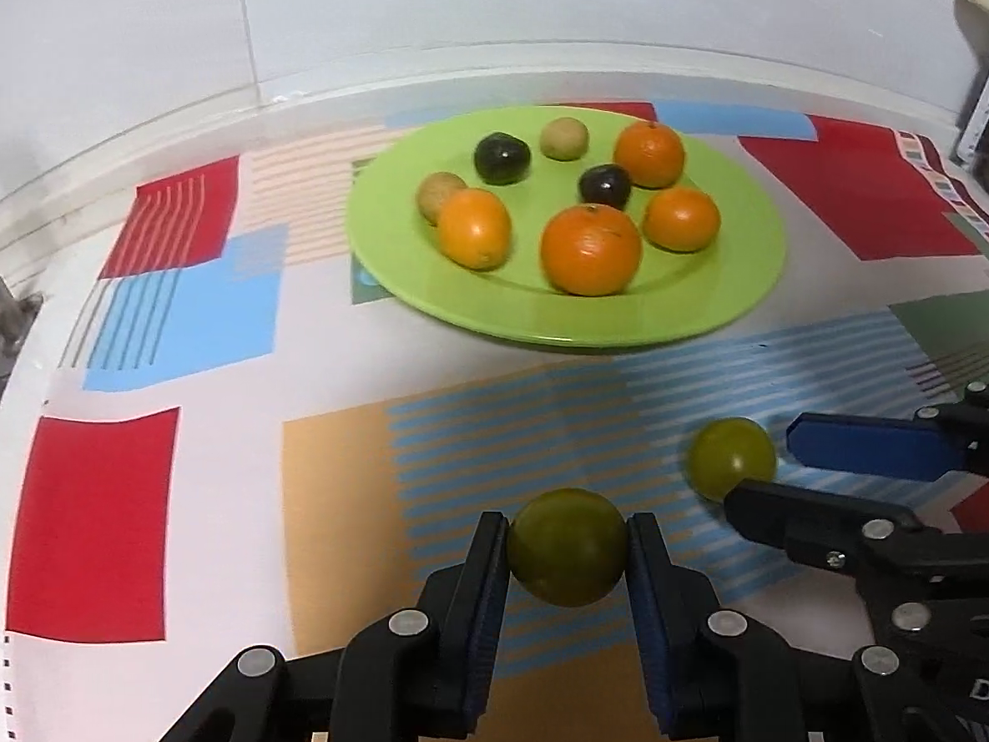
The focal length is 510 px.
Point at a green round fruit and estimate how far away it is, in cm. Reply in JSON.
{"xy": [565, 540], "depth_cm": 10.7}
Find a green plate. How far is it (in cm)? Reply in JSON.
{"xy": [681, 295], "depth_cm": 20.3}
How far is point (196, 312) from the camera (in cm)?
19.7
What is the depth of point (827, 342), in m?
0.214
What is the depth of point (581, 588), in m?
0.108
